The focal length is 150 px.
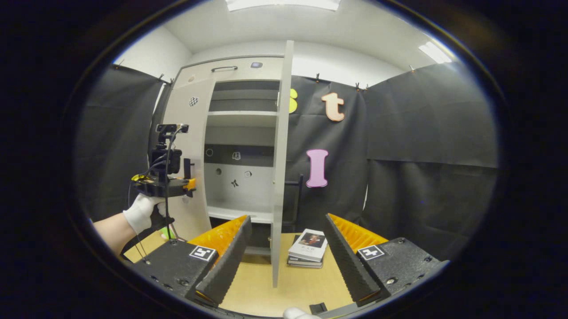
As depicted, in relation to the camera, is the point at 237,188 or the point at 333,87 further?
the point at 333,87

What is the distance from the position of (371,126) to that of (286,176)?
83.1 cm

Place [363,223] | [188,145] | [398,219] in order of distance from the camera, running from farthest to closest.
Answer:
1. [363,223]
2. [398,219]
3. [188,145]

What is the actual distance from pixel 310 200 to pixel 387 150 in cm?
72.3

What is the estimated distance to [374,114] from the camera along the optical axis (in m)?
0.940

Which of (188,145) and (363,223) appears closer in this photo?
(188,145)

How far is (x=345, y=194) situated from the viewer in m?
1.047

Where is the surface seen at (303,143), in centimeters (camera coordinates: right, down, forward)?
(13.0, -15.8, 99.6)

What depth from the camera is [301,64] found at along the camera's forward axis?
3.345ft

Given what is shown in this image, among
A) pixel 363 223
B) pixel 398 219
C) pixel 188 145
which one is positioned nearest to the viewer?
pixel 188 145

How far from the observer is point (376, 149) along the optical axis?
37.06 inches

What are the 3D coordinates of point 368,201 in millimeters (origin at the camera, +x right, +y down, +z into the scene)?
(691, 364, 1000)

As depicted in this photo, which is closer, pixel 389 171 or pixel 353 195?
pixel 389 171

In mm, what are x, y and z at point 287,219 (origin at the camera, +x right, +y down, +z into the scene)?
(21, 501, 1027)

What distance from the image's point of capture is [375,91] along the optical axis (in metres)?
0.896

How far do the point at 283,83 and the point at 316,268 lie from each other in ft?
2.703

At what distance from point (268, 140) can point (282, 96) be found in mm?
544

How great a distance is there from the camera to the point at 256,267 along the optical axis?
0.526 m

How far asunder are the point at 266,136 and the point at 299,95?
56.0cm

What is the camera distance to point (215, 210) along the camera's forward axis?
0.544 m

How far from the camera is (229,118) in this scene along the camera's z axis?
503mm

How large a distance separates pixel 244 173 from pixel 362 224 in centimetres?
108.5

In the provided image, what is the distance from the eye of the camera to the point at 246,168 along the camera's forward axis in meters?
0.757
